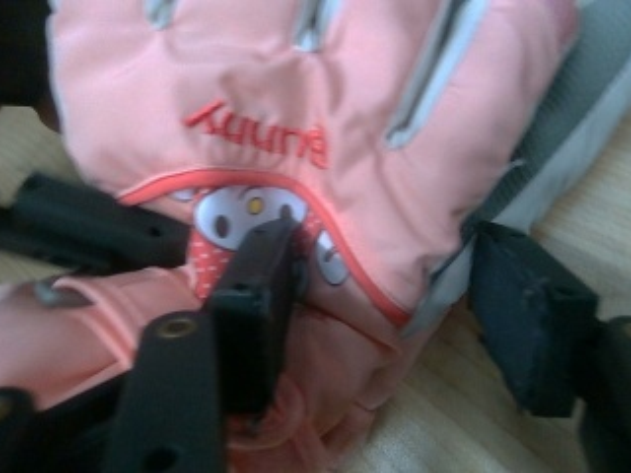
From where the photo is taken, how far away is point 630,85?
0.096 m

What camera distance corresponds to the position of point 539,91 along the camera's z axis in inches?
3.31

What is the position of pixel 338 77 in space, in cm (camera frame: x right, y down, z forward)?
(0.5, -3.3, 8.9)

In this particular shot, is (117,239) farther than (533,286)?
Yes

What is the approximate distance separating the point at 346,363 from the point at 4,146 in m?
0.249

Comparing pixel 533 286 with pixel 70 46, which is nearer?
pixel 533 286

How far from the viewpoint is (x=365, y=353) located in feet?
0.295

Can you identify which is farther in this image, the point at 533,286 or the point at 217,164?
the point at 217,164

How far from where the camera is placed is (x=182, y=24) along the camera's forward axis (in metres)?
0.095

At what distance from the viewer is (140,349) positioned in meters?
0.062

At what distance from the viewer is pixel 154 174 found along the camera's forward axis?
0.323ft

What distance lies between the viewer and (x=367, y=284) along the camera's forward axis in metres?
0.087

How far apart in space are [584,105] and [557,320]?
0.059 meters

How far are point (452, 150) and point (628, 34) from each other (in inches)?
2.23

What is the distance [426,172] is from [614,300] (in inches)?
2.41

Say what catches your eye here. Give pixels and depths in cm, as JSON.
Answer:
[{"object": "glove", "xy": [318, 129], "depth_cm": 9.0}]

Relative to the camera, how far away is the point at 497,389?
107mm

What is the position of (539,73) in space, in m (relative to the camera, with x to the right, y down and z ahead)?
(0.044, -0.032, 0.080)
